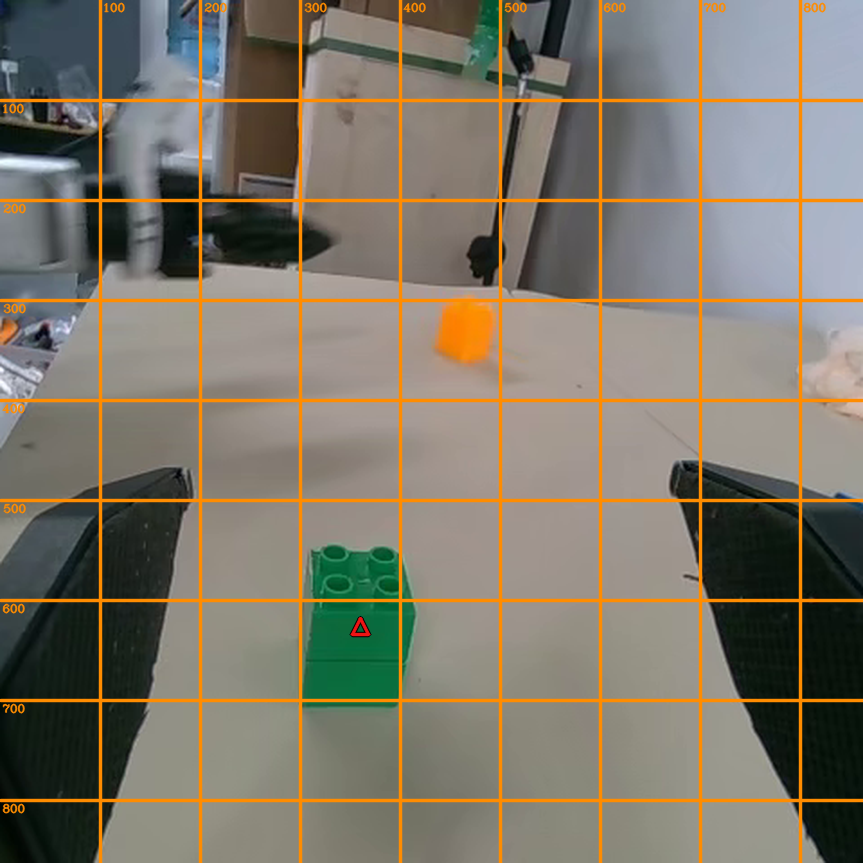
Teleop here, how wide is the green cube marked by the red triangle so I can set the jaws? 3.4 centimetres
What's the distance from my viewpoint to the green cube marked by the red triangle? 21.3 centimetres
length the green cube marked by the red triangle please 4.9 centimetres
